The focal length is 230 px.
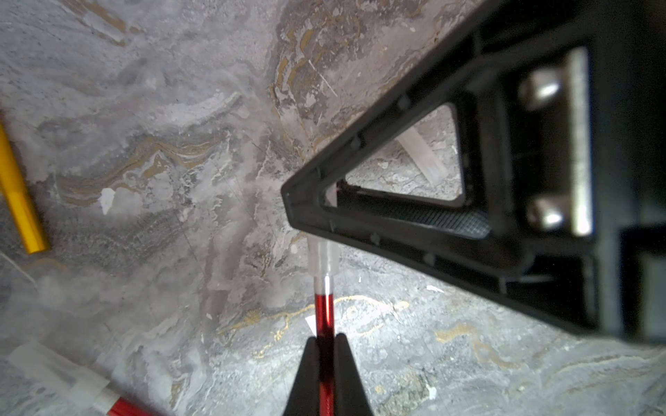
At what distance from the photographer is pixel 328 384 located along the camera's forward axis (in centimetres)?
8.1

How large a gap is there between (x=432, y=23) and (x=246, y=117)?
0.139m

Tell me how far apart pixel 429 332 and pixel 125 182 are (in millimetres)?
201

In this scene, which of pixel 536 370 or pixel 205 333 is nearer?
pixel 205 333

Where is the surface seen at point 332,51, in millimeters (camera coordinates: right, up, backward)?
(3, 94, -145)

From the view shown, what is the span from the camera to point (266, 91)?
0.138 metres

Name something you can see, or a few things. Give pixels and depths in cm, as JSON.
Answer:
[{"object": "red carving knife", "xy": [324, 313], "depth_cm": 8.1}]

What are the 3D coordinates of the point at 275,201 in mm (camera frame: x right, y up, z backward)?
(-31, 6, -138)

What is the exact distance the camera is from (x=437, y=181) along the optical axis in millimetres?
158

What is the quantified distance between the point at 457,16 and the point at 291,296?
0.686 feet

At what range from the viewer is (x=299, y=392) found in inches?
2.61

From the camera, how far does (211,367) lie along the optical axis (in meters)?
0.131

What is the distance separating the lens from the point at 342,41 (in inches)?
5.77

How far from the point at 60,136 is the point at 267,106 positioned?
0.342 ft

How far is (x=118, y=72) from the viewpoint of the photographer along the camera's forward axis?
0.404ft

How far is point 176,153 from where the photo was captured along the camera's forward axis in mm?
128

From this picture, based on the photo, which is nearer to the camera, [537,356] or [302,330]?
[302,330]
